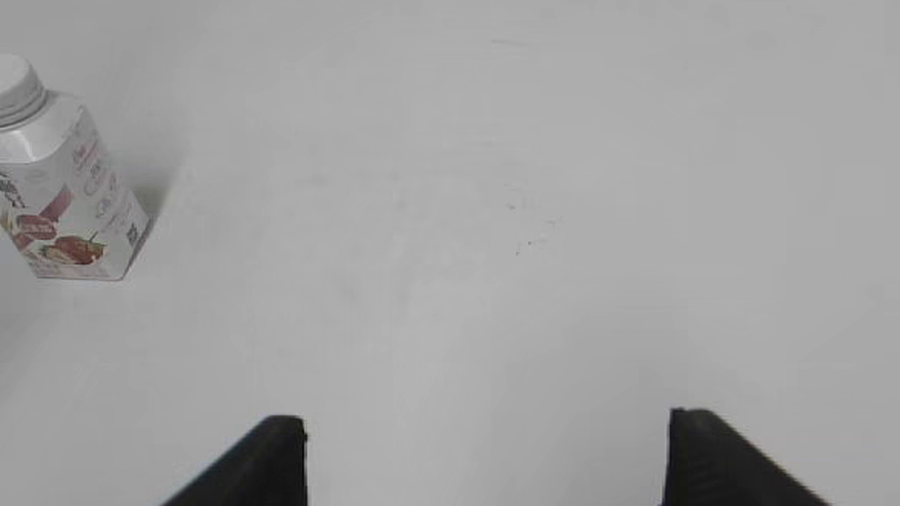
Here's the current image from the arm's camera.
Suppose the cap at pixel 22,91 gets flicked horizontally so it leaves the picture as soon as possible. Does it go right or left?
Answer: left
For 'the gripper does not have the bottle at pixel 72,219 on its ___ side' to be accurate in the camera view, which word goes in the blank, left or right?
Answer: right
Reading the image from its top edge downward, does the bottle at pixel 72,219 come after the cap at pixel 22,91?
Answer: yes
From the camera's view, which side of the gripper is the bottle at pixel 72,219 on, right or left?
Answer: left
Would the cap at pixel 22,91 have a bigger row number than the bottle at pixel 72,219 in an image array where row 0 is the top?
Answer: no
